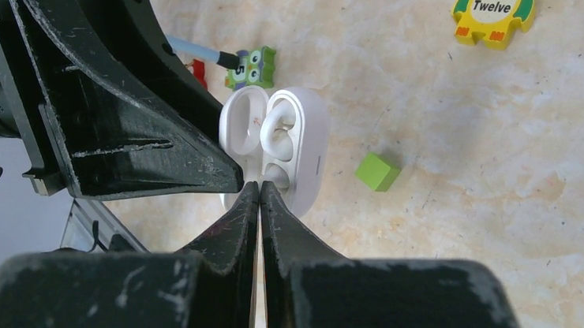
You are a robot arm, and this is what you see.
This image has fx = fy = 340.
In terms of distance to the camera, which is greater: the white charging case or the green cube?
the green cube
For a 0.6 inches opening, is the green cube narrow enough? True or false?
false
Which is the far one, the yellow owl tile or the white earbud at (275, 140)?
the yellow owl tile
